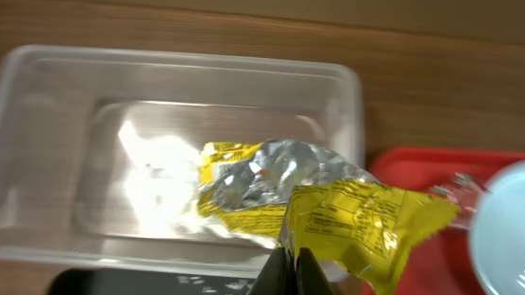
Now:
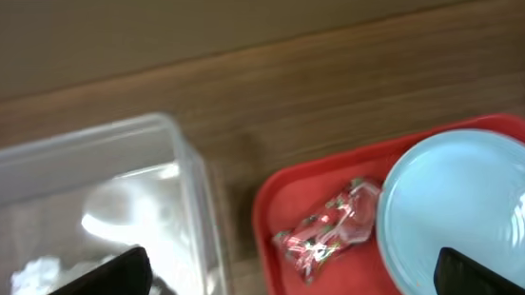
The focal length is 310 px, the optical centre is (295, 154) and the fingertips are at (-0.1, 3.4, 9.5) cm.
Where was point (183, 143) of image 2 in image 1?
[354, 98]
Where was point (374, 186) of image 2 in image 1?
[478, 186]
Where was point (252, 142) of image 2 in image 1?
[375, 116]
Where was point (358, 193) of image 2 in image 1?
[466, 188]
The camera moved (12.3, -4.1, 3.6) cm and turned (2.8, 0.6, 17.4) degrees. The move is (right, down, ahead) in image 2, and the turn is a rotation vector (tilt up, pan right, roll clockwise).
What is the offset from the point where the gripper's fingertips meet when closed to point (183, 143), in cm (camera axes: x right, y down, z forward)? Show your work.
Match in image 1: (354, 98)
Lens distortion: small
Without the rotation = (354, 98) rotated by (-2.8, -0.6, -17.4) degrees = (333, 99)
Shift in x = 333 - 183 = 150 px
Pixels from centre = 333 - 295 = 38 px
Depth = (focal length * move right - pixels from centre * move ahead) / shift = (310 * 12.3 - 38 * 3.6) / 150 = (3813 - 136.8) / 150 = 3676.2 / 150 = 24.5 cm
Right of the camera = (x - centre x) * depth / focal length = (183 - 295) * 24.5 / 310 = -8.9 cm
Down from the camera = (y - centre y) * depth / focal length = (143 - 154) * 24.5 / 310 = -0.9 cm
From the fingertips = (right, down, depth) - fingertips = (-8.9, -0.9, 24.5) - (-0.1, 3.4, 9.5) = (-8.8, -4.3, 15.0) cm
Between the fingers? no
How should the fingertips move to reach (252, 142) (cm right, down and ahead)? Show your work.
Match in image 1: (375, 116)
Lens distortion: small
Without the rotation = (375, 116) rotated by (-2.8, -0.6, -17.4) degrees = (358, 110)
Shift in x = 358 - 252 = 106 px
Pixels from centre = 358 - 295 = 63 px
Depth = (focal length * move right - pixels from centre * move ahead) / shift = (310 * 12.3 - 63 * 3.6) / 106 = (3813 - 226.8) / 106 = 3586.2 / 106 = 33.8 cm
Right of the camera = (x - centre x) * depth / focal length = (252 - 295) * 33.8 / 310 = -4.7 cm
Down from the camera = (y - centre y) * depth / focal length = (142 - 154) * 33.8 / 310 = -1.3 cm
From the fingertips = (right, down, depth) - fingertips = (-4.7, -1.3, 33.8) - (-0.1, 3.4, 9.5) = (-4.6, -4.7, 24.3) cm
Between the fingers? no
